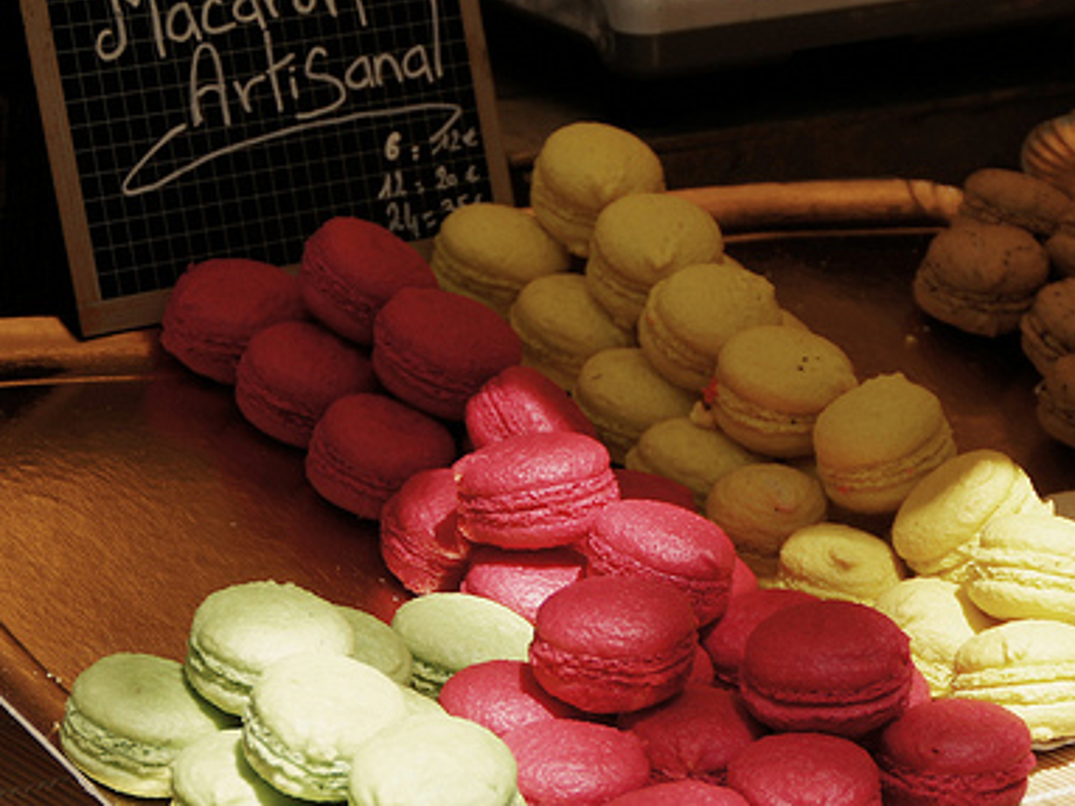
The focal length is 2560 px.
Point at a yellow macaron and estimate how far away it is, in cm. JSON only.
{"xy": [958, 509], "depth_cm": 73.9}
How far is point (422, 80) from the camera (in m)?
0.941
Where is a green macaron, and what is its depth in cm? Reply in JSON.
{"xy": [133, 723], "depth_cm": 65.6}
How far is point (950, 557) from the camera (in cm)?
74.3
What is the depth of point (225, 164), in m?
0.909
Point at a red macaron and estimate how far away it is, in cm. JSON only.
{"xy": [826, 669], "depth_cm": 65.8}
